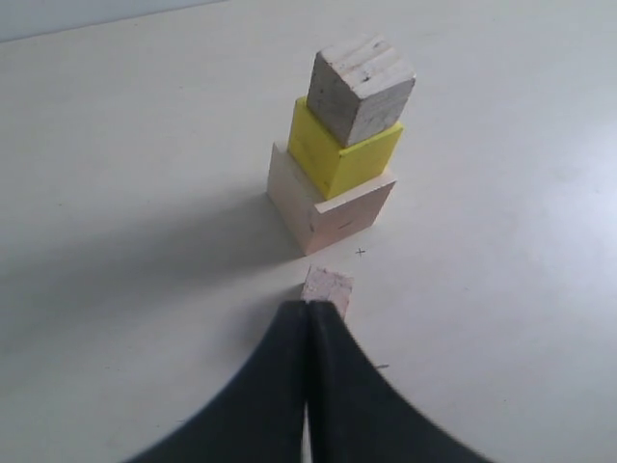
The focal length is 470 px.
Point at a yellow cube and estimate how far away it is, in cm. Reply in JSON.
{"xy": [335, 168], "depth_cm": 34.9}
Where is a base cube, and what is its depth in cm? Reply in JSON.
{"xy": [320, 222], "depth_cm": 39.1}
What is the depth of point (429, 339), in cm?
42.0
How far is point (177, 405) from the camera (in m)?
0.364
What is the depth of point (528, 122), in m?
0.580
